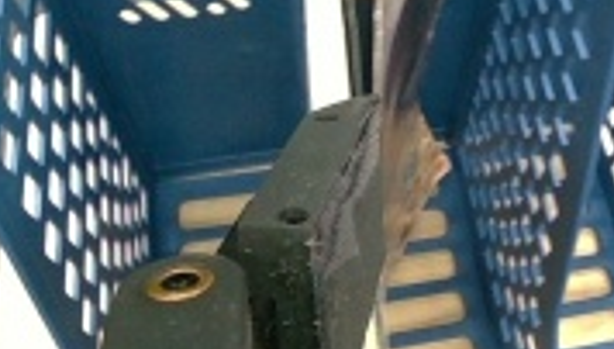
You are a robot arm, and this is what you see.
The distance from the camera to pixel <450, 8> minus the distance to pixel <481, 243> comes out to -2.4 inches.
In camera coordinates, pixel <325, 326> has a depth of 3.1 inches.
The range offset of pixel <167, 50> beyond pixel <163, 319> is 10.4 inches.
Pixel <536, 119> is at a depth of 10.6 inches.
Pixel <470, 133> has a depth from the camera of 14.7 inches.
